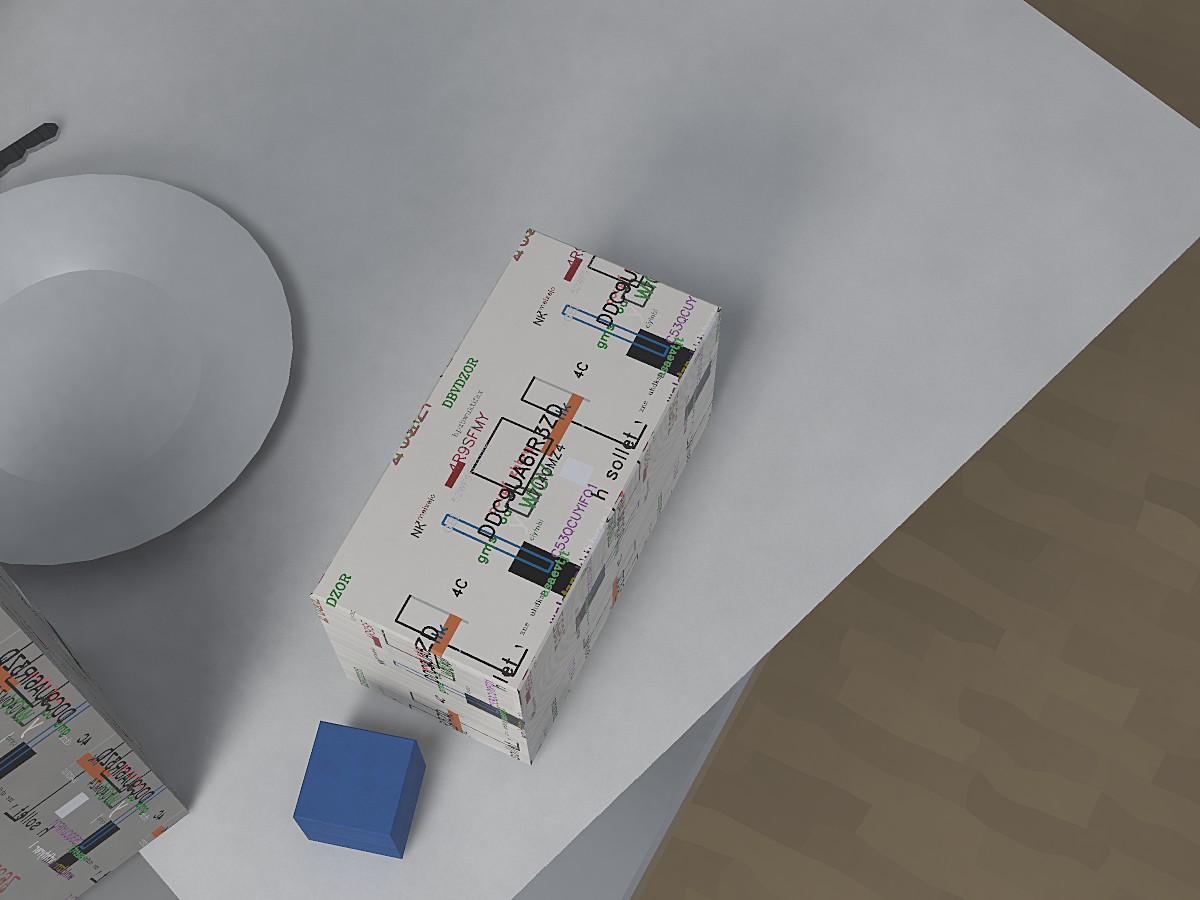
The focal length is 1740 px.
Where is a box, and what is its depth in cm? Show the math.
Position in the image: (523, 494)
Edge pixels: (407, 706), (631, 270)
Apparent size = sqrt((631 - 407)^2 + (706 - 270)^2) = 490 px
Physical size ≈ 14.5 cm
Distance from the camera = focal length * physical size / apparent size = 1740 * 14.5 / 490 = 51.5 cm
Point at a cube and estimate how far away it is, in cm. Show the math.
Position in the image: (360, 789)
Edge pixels: (345, 846), (374, 732)
Apparent size = sqrt((374 - 345)^2 + (846 - 732)^2) = 118 px
Physical size ≈ 3.5 cm
Distance from the camera = focal length * physical size / apparent size = 1740 * 3.5 / 118 = 51.6 cm
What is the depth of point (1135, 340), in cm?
164.5
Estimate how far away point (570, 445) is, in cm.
48.7
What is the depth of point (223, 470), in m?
0.549
